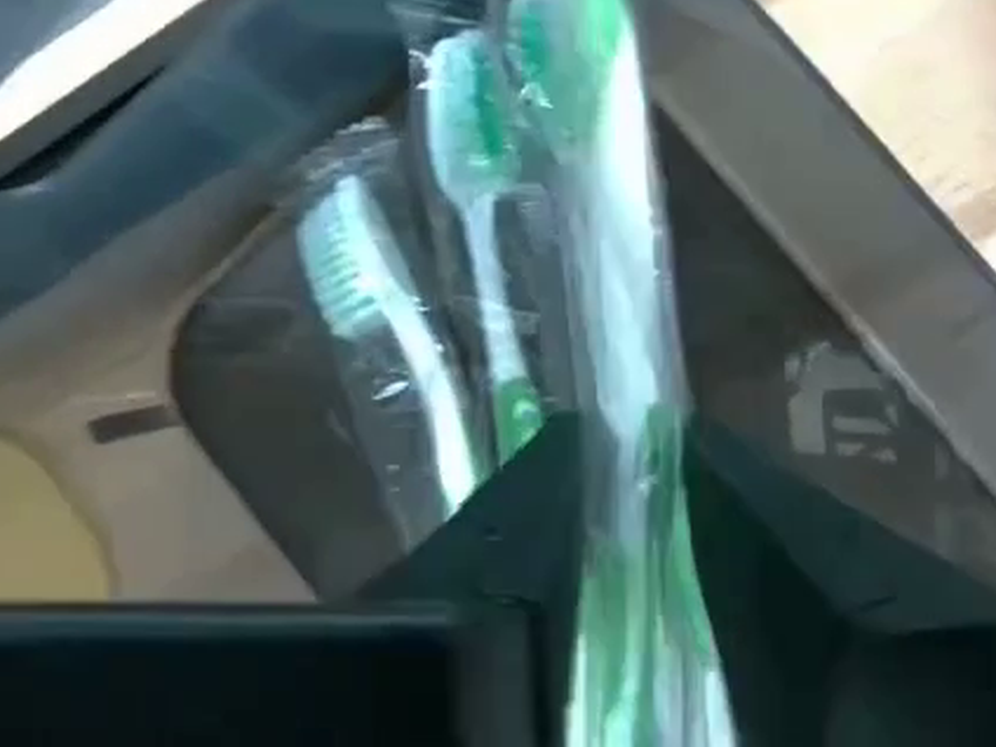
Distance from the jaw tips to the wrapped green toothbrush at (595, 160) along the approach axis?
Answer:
0.019 meters
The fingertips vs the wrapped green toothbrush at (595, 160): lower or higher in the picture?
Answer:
lower
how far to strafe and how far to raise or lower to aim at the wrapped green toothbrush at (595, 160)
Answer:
0.006 meters left, 0.040 meters up
